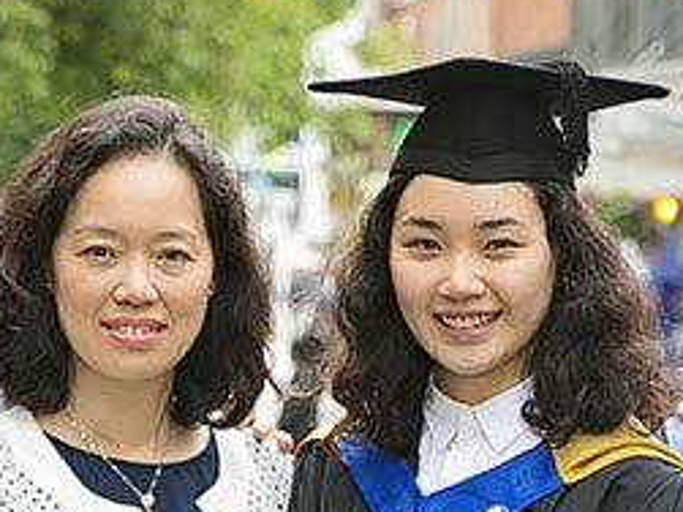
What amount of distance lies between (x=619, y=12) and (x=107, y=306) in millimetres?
28490

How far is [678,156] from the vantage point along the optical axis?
61.0 feet

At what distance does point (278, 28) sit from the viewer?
2494 centimetres

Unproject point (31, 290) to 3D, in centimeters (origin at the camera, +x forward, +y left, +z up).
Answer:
(297, 48, -5)

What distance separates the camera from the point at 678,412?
9.94 feet

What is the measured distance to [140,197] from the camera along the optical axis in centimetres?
288

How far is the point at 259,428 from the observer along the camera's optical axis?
314 cm

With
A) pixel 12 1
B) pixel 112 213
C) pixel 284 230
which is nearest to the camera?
pixel 112 213

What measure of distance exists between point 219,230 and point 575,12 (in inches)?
1260

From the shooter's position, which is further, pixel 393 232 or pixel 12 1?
pixel 12 1

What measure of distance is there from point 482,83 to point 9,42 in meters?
19.1

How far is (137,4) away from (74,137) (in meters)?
19.9

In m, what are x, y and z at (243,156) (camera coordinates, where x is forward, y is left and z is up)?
(43.36, 2.23, 2.26)

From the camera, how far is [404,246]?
9.76 ft

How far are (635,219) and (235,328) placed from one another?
20744mm

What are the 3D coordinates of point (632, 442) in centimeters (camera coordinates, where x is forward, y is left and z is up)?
(286, -44, -28)

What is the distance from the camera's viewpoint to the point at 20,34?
21.8 meters

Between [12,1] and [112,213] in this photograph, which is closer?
[112,213]

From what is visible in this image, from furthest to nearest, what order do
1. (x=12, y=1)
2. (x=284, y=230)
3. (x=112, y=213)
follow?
(x=284, y=230)
(x=12, y=1)
(x=112, y=213)

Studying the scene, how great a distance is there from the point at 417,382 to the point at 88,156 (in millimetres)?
645

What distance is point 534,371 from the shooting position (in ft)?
9.65

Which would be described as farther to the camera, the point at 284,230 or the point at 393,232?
the point at 284,230

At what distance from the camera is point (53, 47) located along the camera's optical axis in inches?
882
